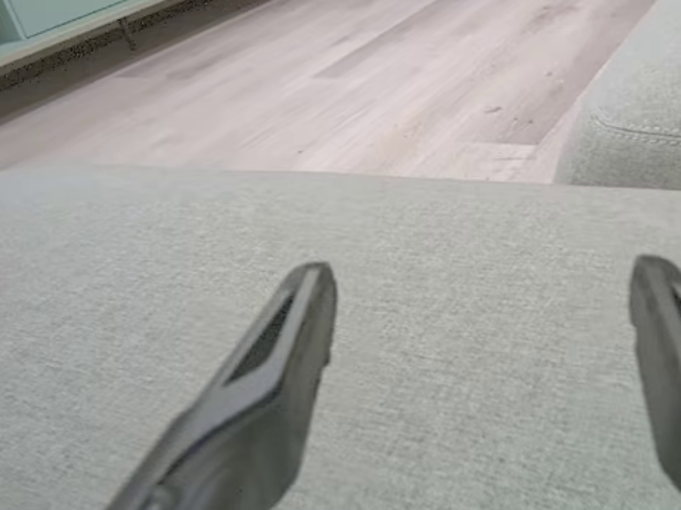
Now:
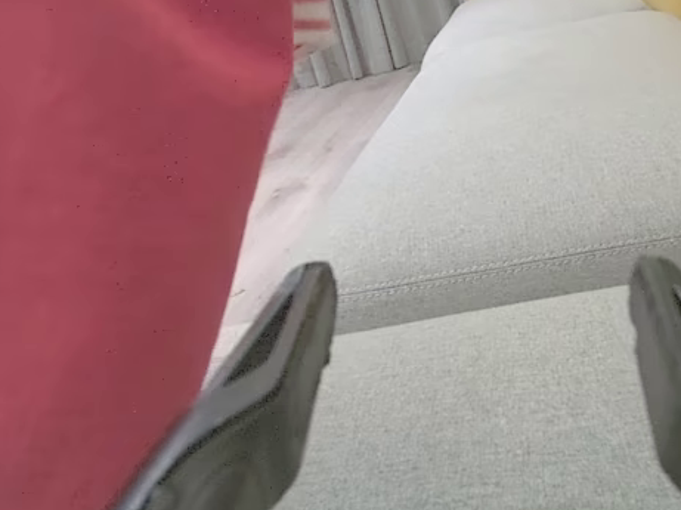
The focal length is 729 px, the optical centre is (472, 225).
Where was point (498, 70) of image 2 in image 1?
out of view
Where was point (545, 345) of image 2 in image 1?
out of view
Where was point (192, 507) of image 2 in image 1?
on the gripper
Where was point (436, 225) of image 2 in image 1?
out of view
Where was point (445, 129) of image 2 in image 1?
out of view
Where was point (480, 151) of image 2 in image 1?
out of view
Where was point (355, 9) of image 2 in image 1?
out of view
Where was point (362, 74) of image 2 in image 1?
out of view
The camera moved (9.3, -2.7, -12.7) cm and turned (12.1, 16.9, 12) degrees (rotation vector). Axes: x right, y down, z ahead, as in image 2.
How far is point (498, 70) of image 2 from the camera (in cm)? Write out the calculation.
Match in image 1: out of view, so can't triangulate
Depth by eye ≈ 113.8 cm
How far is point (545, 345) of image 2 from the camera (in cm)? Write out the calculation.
Match in image 1: out of view, so can't triangulate
Depth by eye ≈ 37.9 cm
